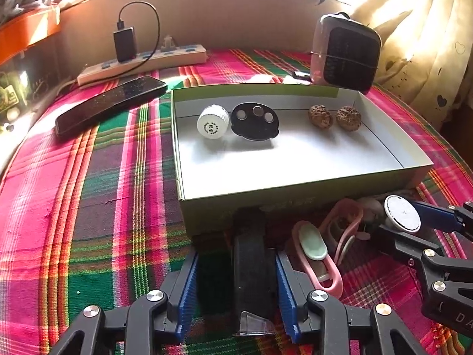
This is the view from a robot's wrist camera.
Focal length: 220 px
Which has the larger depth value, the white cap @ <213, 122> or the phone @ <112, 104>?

phone

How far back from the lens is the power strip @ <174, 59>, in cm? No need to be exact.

33

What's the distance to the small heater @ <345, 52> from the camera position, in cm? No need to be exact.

25

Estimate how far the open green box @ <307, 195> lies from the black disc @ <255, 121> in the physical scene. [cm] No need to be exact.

10

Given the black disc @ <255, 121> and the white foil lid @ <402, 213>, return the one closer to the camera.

white foil lid

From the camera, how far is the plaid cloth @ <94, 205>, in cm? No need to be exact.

15

